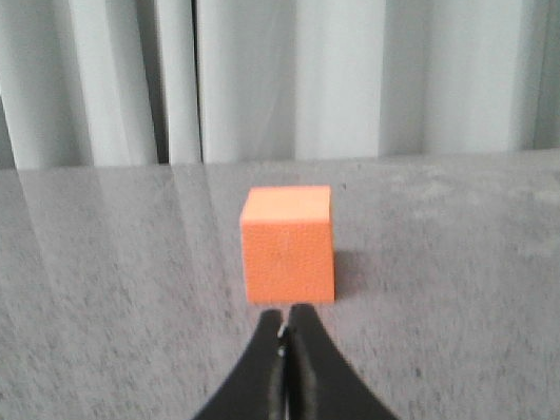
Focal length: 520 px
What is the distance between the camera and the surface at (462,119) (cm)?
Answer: 64.5 centimetres
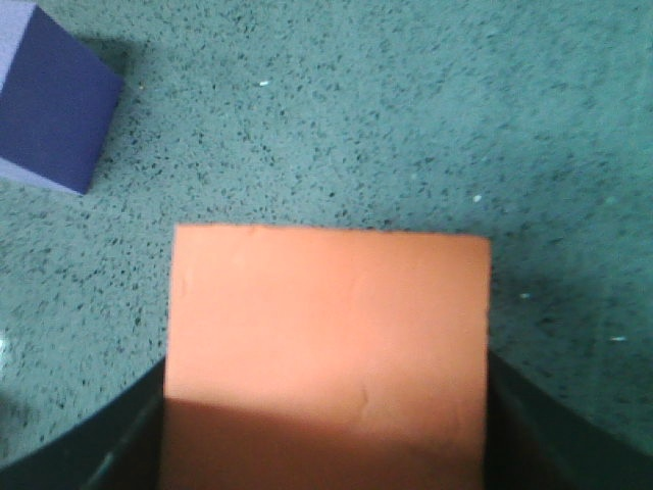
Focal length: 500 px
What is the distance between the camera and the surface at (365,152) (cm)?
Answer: 21.4 centimetres
